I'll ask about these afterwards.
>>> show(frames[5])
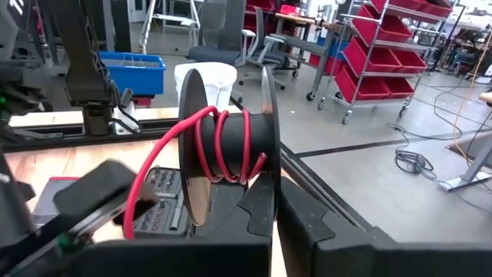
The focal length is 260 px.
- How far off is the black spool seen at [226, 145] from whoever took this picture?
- Approximately 0.4 ft.
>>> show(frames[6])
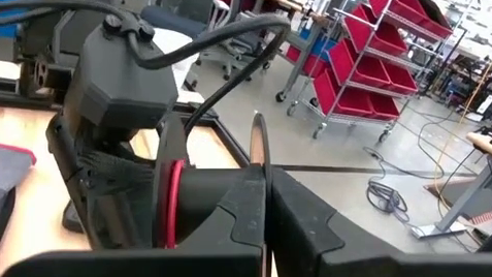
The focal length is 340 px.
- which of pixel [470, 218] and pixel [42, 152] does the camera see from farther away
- Pixel [470, 218].
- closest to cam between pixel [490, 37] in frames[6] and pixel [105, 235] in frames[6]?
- Pixel [105, 235] in frames[6].
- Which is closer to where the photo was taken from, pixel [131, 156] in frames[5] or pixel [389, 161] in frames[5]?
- Pixel [131, 156] in frames[5].
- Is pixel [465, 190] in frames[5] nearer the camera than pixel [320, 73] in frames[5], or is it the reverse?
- Pixel [465, 190] in frames[5].
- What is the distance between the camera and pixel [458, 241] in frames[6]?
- Approximately 8.3 ft.
